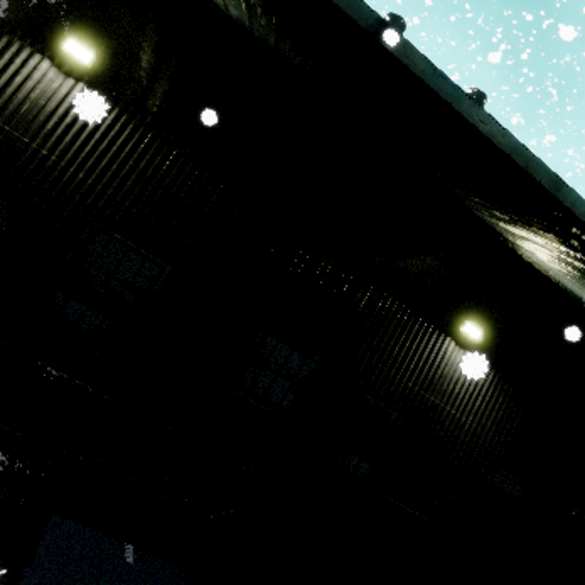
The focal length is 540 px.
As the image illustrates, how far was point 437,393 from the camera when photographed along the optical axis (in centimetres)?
1146

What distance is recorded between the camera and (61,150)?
964cm

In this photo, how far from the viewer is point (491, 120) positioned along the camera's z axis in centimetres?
477

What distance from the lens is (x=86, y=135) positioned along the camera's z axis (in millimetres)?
9742

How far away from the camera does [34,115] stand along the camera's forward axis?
954 centimetres

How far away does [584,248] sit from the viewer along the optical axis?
5.89m

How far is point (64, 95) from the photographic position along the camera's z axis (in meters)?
9.67

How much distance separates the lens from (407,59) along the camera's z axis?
457cm

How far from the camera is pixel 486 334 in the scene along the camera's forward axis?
11812 millimetres
